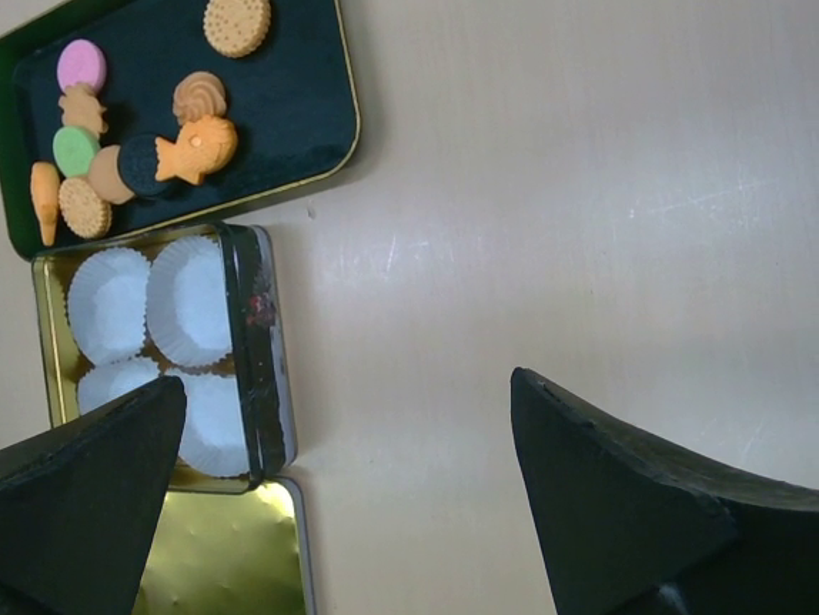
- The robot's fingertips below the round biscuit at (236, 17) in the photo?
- Yes.
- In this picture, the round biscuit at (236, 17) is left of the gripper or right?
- The answer is left.
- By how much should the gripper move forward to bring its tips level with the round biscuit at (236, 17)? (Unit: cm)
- 31 cm ahead.
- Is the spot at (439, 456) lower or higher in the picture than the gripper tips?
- In the picture, the spot at (439, 456) appears lower than the gripper tips.
